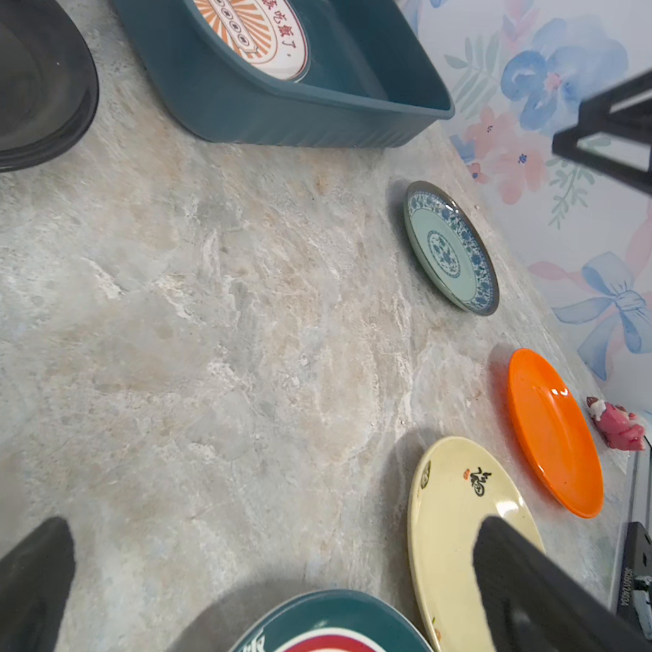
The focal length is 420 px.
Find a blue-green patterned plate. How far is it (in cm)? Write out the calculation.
Pixel: (446, 242)
Opposite edges: (409, 186), (490, 313)
Span in the image = sqrt((490 - 409)^2 + (313 - 186)^2) = 151 px
Real span ≈ 15.0 cm
Depth = focal length * real span / span in the image = 420 * 15.0 / 151 = 41.7 cm
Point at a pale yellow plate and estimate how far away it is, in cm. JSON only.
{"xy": [462, 489], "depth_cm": 30.6}
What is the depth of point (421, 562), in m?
0.250
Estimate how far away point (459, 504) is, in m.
0.299
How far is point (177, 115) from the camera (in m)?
0.278
